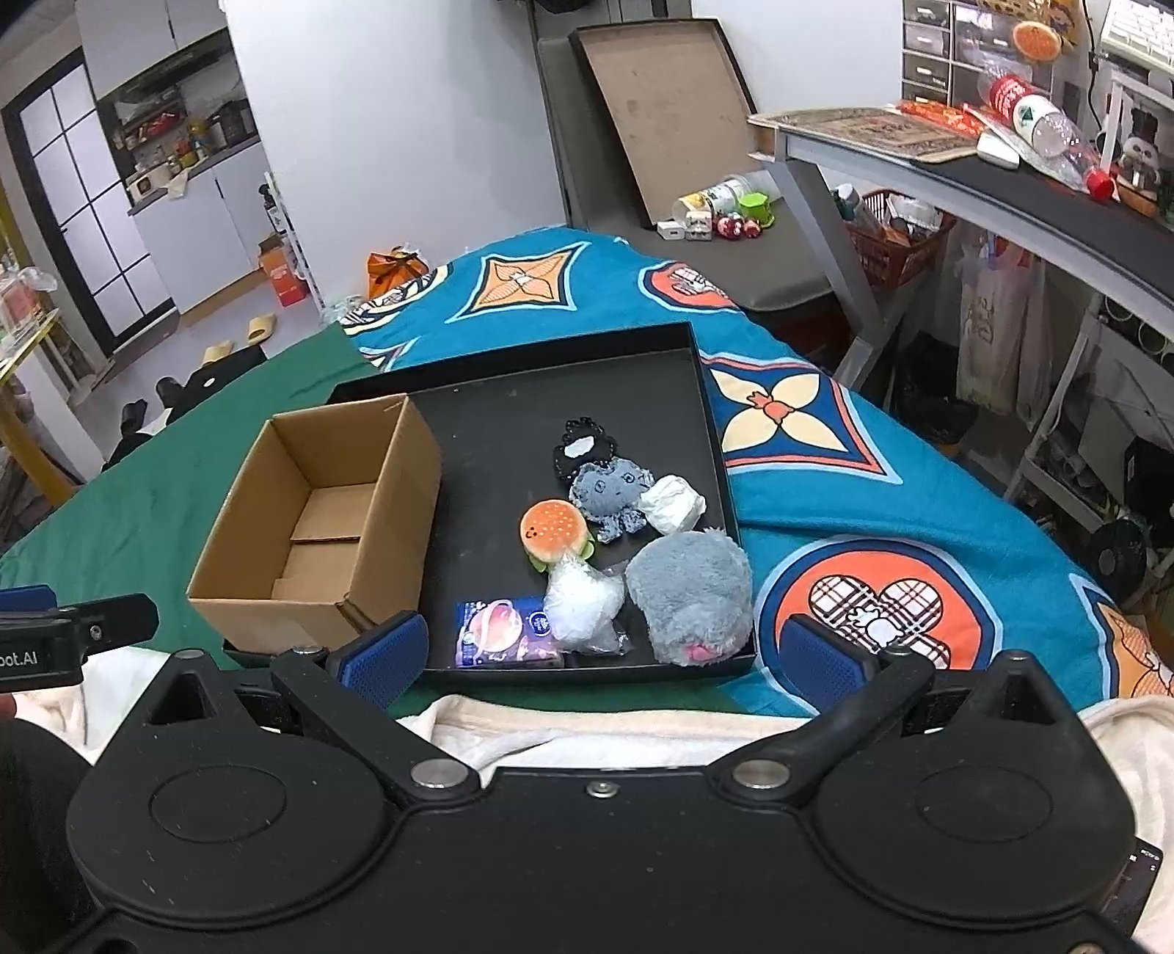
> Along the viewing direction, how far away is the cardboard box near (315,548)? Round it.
Around 43 centimeters
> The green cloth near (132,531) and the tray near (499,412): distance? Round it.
Around 54 centimeters
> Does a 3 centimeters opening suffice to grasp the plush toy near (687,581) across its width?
No
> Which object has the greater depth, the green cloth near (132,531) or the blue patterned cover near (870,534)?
The green cloth
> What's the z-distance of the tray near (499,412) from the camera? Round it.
Around 52 centimeters
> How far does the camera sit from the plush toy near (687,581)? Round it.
Around 30 centimeters
